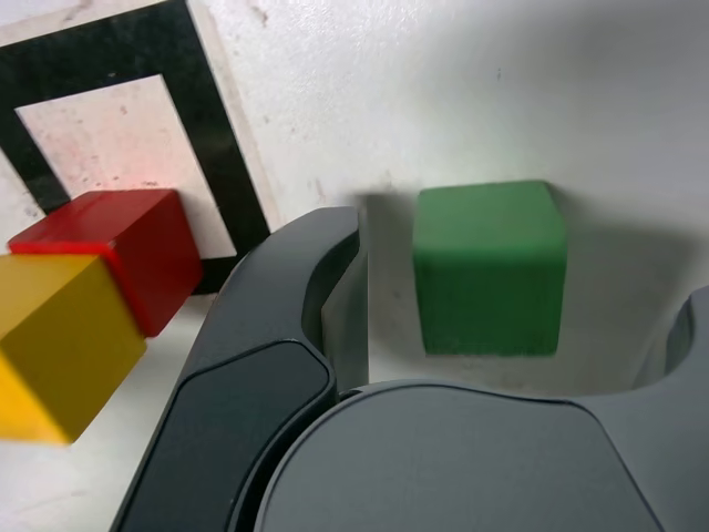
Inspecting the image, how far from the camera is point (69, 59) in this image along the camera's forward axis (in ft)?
0.459

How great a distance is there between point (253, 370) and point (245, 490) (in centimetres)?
2.0

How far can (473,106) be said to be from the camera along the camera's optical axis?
127 mm

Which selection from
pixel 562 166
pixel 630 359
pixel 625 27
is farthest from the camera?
pixel 630 359

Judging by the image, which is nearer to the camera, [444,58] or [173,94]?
[444,58]

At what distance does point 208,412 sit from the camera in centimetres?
6.7

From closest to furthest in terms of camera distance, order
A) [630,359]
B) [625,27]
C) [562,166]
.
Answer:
[625,27] → [562,166] → [630,359]

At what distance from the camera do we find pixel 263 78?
0.436ft

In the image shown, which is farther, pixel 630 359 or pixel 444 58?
pixel 630 359

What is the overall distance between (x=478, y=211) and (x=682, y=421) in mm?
79

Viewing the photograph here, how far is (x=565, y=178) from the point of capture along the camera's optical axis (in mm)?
134

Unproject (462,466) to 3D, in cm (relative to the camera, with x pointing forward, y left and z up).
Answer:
(5.4, -1.4, -2.5)

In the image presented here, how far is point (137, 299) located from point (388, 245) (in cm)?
8.9

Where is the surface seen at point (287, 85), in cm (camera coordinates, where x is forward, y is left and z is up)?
(13.3, 2.0, 5.6)

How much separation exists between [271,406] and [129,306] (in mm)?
101

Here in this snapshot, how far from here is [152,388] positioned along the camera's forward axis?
243 mm

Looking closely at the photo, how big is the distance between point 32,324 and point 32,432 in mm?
35

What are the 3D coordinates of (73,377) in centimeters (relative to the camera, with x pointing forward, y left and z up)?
(12.4, 8.0, -3.2)

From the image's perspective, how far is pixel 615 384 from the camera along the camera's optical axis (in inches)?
7.09

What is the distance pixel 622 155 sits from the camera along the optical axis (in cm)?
12.7

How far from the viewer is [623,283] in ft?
0.499

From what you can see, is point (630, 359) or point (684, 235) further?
point (630, 359)

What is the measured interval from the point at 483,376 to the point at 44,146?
20.1cm
